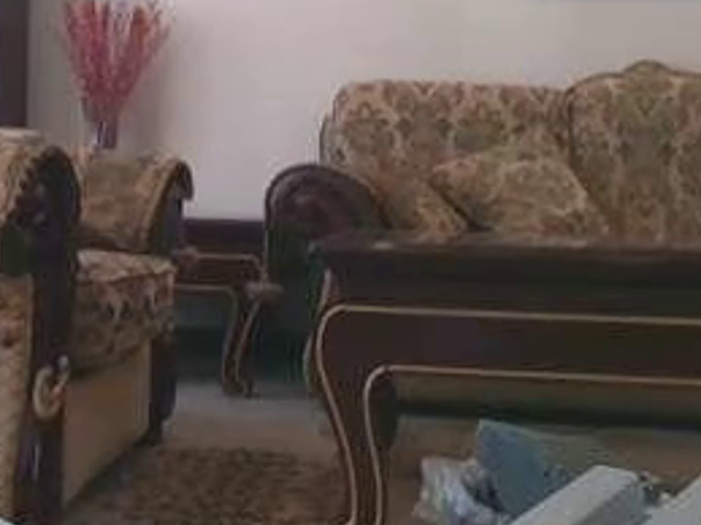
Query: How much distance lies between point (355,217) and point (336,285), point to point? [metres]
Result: 1.12
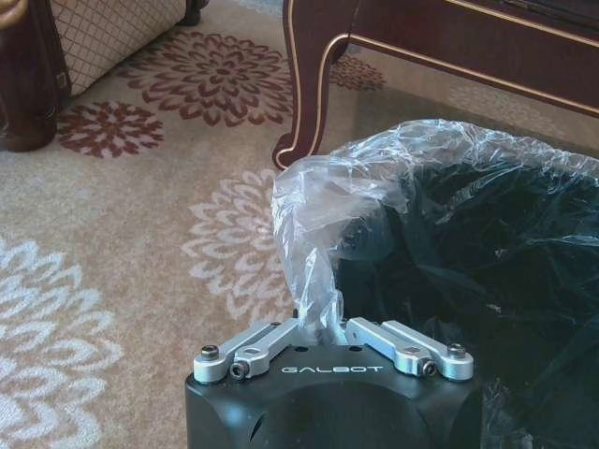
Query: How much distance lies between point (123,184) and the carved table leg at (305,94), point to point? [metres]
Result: 0.39
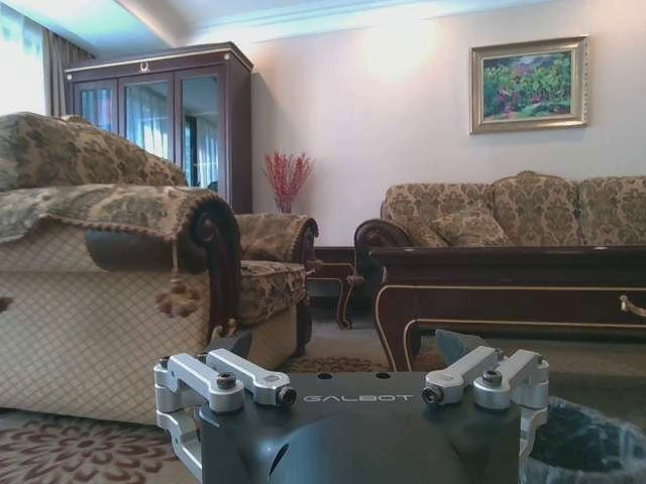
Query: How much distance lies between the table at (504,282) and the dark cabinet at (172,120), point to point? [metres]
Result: 2.90
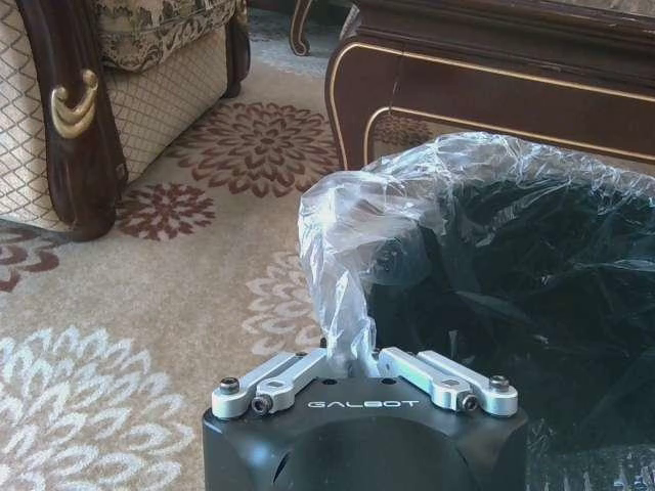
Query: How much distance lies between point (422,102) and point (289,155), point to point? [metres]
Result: 0.56
